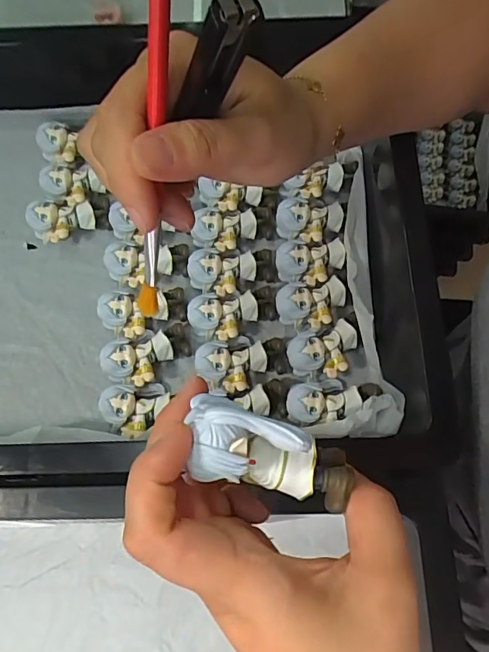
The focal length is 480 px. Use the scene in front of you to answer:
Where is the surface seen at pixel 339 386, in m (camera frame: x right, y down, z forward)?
(0.068, 0.044, 0.350)

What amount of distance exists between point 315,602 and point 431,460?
13.1cm

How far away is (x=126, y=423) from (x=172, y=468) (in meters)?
0.19

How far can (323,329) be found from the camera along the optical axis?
13.95 inches

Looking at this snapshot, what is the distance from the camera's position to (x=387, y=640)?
0.14 metres

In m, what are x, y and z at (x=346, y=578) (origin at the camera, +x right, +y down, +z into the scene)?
(0.032, 0.080, 0.154)

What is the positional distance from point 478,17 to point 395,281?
0.17m

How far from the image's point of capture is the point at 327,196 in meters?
0.39

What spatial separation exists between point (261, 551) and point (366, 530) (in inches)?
1.41

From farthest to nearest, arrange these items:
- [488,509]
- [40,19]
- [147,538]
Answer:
[40,19] > [488,509] > [147,538]

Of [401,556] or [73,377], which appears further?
[73,377]

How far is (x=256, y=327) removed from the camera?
368mm

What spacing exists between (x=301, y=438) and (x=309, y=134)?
0.12 metres

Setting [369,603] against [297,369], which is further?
[297,369]

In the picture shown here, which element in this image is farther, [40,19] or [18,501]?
[40,19]

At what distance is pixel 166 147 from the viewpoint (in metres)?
0.16

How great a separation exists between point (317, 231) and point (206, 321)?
10.9cm

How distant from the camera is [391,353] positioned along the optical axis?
34.0 cm

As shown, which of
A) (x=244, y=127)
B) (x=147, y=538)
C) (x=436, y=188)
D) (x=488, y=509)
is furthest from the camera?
(x=436, y=188)

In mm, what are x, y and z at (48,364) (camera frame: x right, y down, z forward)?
(-146, 29, 361)

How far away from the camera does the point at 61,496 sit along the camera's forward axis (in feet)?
0.83

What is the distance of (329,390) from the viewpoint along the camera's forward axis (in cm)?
34.8

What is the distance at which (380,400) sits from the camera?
324 mm
